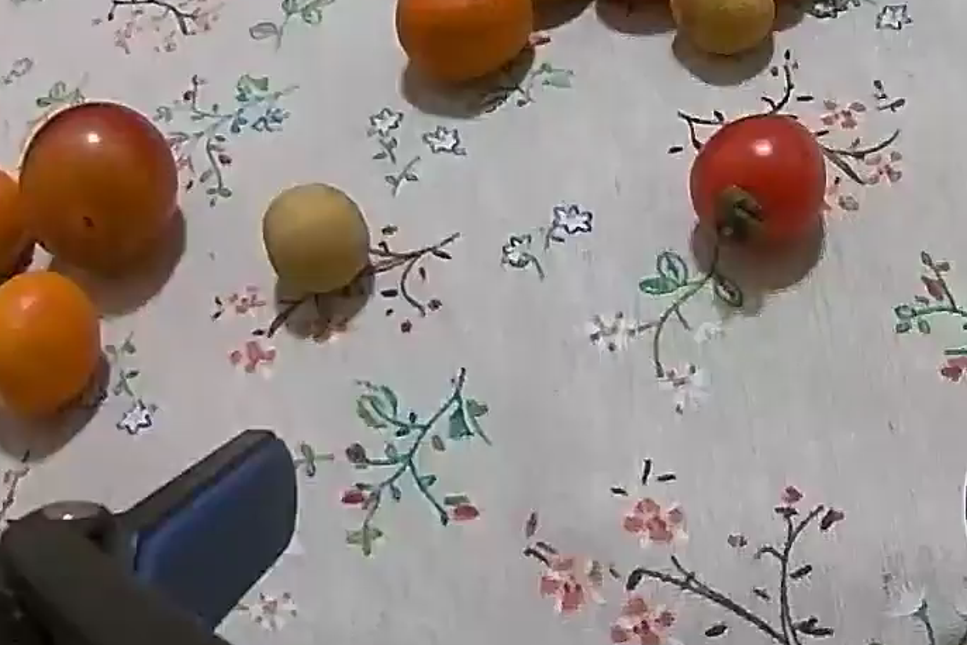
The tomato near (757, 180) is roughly 3 centimetres across.
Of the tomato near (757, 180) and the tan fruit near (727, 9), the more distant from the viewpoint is the tan fruit.
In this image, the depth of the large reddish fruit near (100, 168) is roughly 23 centimetres.
